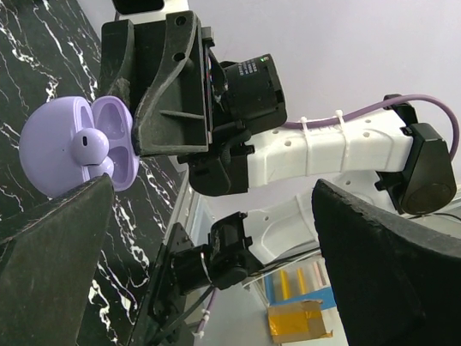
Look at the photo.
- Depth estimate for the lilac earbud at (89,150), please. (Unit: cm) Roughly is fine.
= 14
